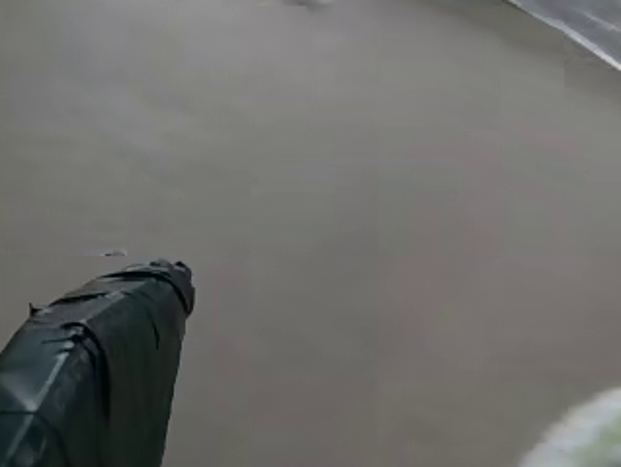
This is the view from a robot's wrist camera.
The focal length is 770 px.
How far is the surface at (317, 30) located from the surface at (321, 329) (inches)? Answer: 4.8 inches
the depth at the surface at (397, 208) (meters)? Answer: 0.203 meters
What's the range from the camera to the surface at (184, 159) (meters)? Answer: 0.206 meters
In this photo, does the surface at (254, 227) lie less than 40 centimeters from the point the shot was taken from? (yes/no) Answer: yes
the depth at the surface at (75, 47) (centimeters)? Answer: 23.1 centimeters
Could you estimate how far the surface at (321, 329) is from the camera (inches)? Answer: 6.7 inches
